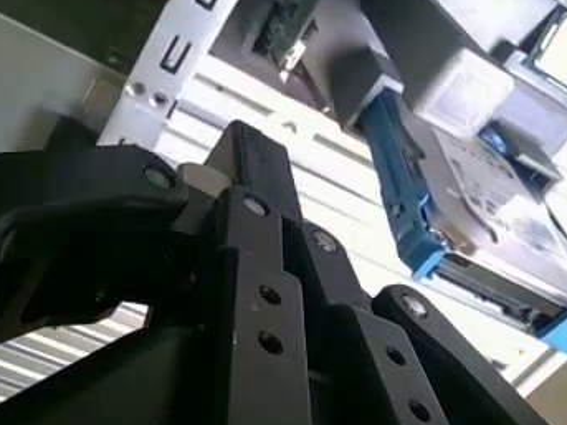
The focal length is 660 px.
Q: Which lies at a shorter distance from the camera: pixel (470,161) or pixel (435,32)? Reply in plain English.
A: Checking pixel (470,161) against pixel (435,32), the one with less depth is pixel (435,32).
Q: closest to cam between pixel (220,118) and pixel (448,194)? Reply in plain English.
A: Between pixel (220,118) and pixel (448,194), the lens is nearest to pixel (448,194).
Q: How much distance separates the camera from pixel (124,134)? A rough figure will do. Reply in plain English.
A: From where the picture was taken, pixel (124,134) is about 20 centimeters away.
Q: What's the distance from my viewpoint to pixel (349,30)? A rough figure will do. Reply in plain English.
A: In this image, the depth of pixel (349,30) is roughly 36 centimeters.
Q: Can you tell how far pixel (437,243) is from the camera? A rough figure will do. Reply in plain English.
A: Pixel (437,243) lies at roughly 25 centimeters from the camera.
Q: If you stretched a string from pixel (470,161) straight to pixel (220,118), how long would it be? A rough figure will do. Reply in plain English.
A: Taking depth into account, pixel (470,161) and pixel (220,118) are 14 centimeters apart.
